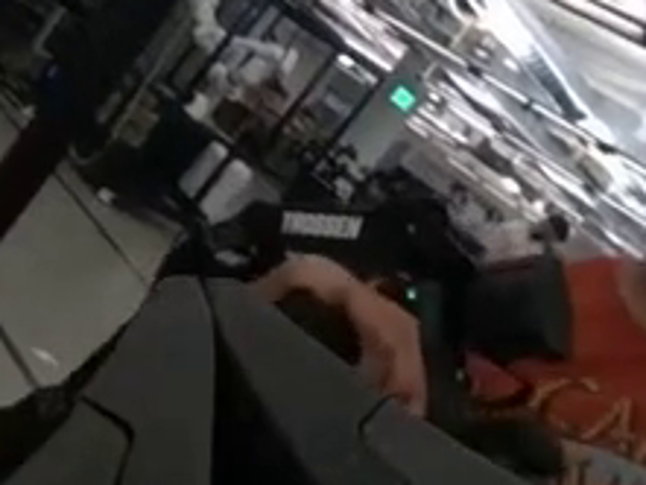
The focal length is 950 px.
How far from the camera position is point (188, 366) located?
0.268 feet

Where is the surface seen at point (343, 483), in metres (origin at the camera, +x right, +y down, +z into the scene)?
(0.001, 0.016, 0.066)

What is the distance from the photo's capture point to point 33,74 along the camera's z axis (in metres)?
5.460

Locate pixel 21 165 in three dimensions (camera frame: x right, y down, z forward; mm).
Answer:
(-256, -65, 773)

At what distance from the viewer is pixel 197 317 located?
94 millimetres

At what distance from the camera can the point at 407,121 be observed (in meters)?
5.453

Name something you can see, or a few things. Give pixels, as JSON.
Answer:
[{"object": "orange shirt", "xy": [644, 413]}]

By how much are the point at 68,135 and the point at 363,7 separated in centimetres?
471.4

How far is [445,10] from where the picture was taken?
17.502 ft

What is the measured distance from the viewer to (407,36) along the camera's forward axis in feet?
17.617

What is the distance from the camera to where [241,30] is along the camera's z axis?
5343 millimetres

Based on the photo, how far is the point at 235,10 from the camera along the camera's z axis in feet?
17.437

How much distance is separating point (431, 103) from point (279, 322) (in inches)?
214.44
